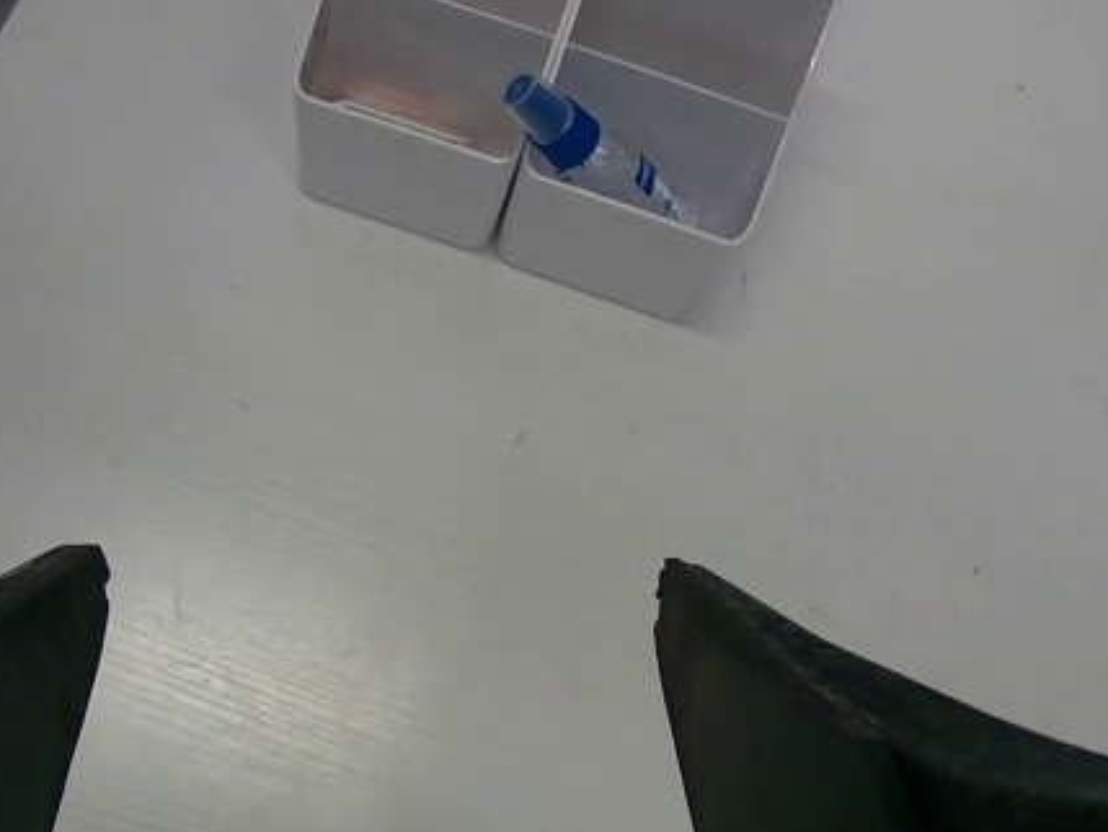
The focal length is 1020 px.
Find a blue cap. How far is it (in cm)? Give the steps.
Location: (561, 130)
Edges: (512, 81), (587, 156)
Span in pixels = sqrt((587 - 512)**2 + (156 - 81)**2) = 106 px
Actual span ~ 4.1 cm
Depth = focal length * actual span / span in pixels = 1020 * 4.1 / 106 = 39.5 cm
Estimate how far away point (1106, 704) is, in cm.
42.2
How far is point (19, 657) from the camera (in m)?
0.120
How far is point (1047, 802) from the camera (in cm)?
5.9
